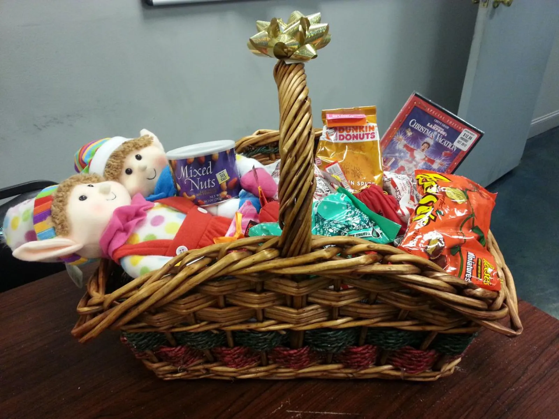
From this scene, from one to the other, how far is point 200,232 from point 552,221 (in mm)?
1792

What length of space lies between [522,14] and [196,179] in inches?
65.8

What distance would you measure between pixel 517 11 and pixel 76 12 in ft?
5.36

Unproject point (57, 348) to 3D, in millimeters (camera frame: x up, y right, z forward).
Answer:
(-228, -363, 576)

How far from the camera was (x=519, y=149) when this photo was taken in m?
2.01

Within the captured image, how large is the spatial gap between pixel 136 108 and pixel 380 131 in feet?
3.90

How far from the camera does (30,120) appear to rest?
923 millimetres

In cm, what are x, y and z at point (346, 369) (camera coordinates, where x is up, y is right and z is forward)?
(-22, 9, 49)

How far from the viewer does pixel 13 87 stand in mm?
877

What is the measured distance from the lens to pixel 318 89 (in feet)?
4.72

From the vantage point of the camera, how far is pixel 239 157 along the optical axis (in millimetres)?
740

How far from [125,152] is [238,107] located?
2.27ft

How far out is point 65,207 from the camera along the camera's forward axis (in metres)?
0.51

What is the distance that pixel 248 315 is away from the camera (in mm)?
436

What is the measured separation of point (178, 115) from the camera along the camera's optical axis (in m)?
1.14

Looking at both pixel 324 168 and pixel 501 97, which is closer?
pixel 324 168

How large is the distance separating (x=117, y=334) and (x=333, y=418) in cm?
38

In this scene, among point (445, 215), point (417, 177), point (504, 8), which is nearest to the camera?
point (445, 215)

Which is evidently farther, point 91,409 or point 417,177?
point 417,177

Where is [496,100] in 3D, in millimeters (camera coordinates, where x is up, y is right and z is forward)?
(501, 997, 1612)

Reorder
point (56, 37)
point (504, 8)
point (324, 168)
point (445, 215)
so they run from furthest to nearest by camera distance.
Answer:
point (504, 8), point (56, 37), point (324, 168), point (445, 215)

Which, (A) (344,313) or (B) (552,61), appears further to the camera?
(B) (552,61)

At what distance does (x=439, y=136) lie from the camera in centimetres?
71
